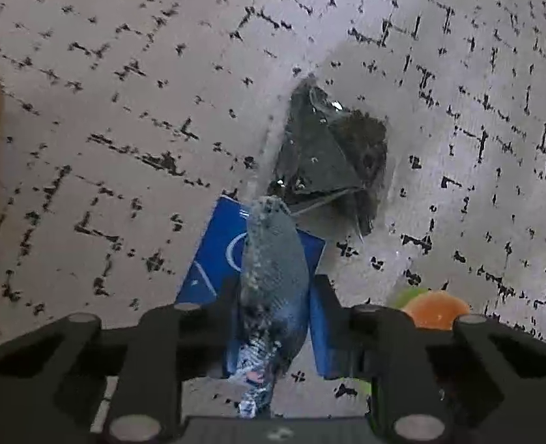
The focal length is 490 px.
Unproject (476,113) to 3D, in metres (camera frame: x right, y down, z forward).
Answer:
(0.130, -0.067, 0.284)

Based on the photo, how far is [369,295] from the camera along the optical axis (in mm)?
232

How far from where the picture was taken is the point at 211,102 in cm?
24.5

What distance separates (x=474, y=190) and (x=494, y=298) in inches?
2.52

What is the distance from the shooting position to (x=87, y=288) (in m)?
0.206

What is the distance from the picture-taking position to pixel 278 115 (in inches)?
9.85

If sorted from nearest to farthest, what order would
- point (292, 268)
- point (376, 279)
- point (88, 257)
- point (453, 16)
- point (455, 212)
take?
1. point (292, 268)
2. point (88, 257)
3. point (376, 279)
4. point (455, 212)
5. point (453, 16)

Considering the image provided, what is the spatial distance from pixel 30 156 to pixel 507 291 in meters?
0.270

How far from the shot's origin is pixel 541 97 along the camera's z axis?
1.024ft

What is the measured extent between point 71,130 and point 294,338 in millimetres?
161

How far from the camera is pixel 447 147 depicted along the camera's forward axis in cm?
27.0

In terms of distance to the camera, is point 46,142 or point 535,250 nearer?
point 46,142

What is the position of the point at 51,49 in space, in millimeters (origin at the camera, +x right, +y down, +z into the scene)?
(-123, -92, 236)

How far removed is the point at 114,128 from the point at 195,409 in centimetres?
13.9

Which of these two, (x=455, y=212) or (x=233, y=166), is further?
(x=455, y=212)

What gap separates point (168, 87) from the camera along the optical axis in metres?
0.242

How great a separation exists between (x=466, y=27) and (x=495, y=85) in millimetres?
48

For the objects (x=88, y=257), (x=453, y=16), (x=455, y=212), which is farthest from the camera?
(x=453, y=16)

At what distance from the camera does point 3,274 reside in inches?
7.89

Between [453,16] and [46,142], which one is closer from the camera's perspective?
[46,142]

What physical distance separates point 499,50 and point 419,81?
0.088 m

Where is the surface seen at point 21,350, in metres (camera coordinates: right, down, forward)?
(-0.047, 0.025, 0.081)

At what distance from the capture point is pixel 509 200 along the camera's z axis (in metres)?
0.275
